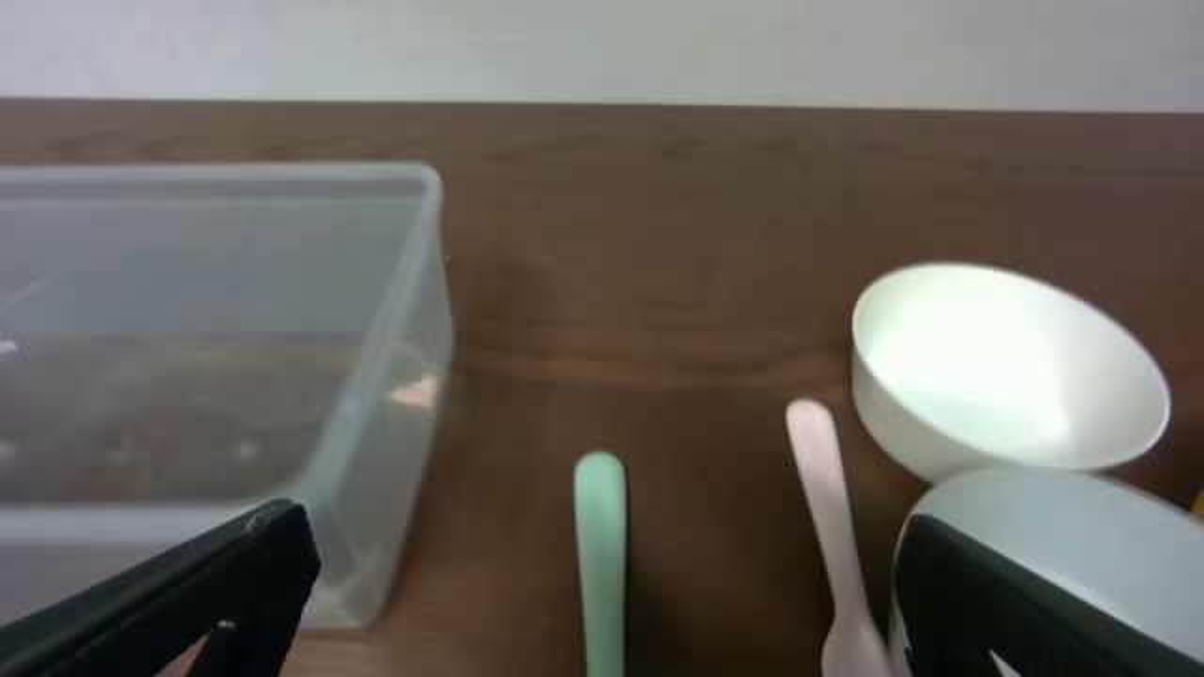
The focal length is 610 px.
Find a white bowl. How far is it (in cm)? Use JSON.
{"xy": [1005, 378], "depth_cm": 30.8}
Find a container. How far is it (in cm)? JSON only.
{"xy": [228, 318], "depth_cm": 33.6}
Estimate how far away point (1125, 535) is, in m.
0.211
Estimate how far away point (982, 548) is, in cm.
7.9
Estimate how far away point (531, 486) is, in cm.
27.5
